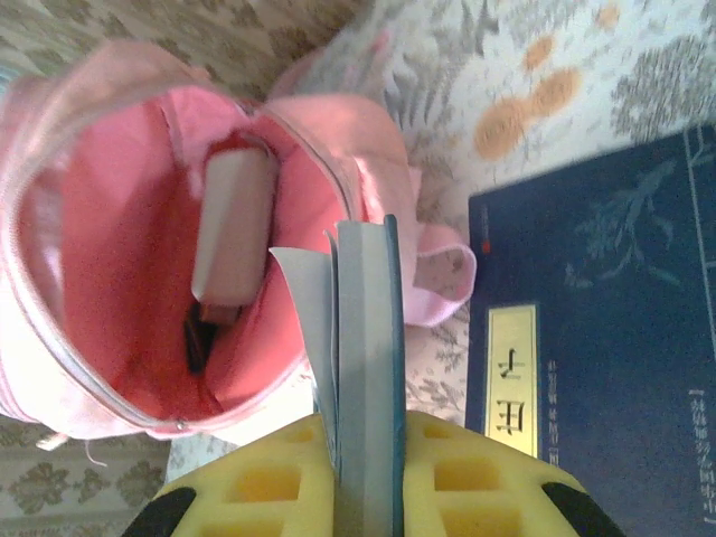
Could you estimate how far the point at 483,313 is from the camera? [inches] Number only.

10.9

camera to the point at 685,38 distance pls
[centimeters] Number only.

22.4

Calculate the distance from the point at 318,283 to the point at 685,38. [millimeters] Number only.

254

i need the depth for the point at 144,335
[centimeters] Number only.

47.6

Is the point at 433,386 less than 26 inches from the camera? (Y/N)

Y.

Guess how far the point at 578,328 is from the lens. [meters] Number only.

0.220

